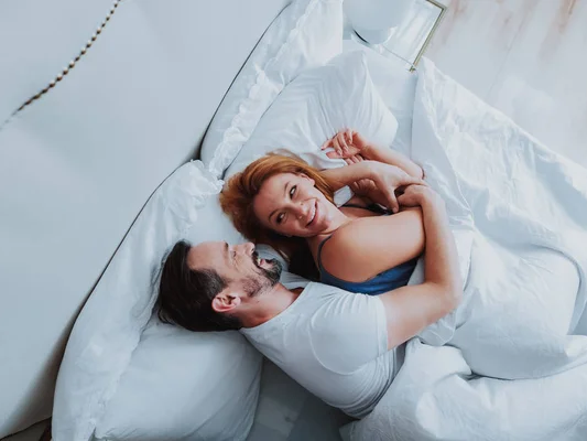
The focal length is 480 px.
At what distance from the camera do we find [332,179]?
113cm

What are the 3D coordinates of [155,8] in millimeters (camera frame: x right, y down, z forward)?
(-211, -325, 738)

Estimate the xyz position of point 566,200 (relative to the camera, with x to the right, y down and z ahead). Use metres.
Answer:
(0.72, -0.05, 1.25)

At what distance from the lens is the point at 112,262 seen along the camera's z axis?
0.86 m

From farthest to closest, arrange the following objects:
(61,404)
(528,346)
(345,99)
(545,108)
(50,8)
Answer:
(545,108)
(345,99)
(528,346)
(61,404)
(50,8)

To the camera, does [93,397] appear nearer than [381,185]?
Yes

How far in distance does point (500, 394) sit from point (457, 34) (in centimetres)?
164

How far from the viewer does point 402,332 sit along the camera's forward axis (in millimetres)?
918

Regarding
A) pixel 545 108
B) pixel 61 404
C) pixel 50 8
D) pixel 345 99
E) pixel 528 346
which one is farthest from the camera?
pixel 545 108

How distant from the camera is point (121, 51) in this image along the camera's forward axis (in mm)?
675

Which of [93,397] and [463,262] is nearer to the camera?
[93,397]

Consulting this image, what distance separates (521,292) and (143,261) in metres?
0.77

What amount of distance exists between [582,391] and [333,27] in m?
1.04

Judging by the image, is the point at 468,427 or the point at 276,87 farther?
the point at 276,87

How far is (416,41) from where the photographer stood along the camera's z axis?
6.00ft

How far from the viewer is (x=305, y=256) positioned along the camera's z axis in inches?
44.4

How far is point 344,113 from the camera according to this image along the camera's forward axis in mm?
1181

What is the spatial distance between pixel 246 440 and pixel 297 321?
0.33 meters

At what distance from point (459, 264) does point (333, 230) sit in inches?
11.1

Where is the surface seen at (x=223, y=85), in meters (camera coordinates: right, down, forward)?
(-0.15, -0.30, 1.06)

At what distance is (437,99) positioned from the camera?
1341 mm

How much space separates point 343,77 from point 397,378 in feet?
2.31

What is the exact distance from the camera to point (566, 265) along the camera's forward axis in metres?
1.05
